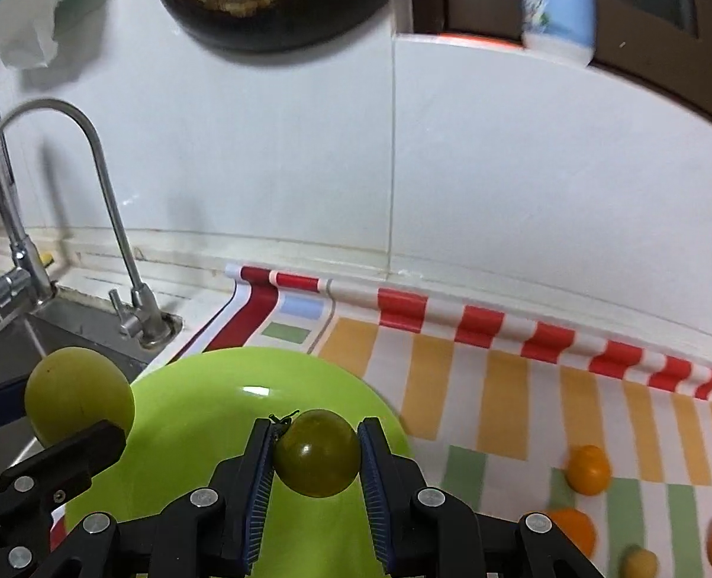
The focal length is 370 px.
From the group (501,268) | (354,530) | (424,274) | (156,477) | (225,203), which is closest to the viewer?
(354,530)

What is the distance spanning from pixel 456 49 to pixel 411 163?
98 mm

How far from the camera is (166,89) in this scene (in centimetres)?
28.1

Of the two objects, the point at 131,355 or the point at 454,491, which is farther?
the point at 131,355

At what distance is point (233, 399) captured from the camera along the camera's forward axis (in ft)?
0.788

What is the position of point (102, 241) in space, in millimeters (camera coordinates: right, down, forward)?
(-345, -76, 414)

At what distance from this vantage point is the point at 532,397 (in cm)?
25.6

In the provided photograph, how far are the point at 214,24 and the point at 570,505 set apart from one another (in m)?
0.424

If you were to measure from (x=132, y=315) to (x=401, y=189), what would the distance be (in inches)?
10.46

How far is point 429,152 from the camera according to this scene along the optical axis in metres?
0.260

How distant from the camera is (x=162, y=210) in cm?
36.5

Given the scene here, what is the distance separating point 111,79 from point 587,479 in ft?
1.806

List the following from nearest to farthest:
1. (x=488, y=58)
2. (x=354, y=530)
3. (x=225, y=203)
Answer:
(x=354, y=530), (x=488, y=58), (x=225, y=203)

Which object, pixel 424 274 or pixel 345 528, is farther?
pixel 424 274

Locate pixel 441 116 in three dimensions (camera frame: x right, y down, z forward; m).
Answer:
(0.065, -0.127, 0.242)

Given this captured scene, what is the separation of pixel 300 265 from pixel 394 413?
161mm

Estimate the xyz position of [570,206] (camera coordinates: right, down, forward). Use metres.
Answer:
(0.166, -0.068, 0.243)

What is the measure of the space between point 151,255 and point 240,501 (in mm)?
394

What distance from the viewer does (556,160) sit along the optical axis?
0.230 metres

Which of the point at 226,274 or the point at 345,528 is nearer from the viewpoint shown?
the point at 345,528

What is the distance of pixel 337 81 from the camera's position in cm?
24.8

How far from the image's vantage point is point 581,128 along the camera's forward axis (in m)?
0.210

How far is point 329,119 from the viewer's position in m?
0.267
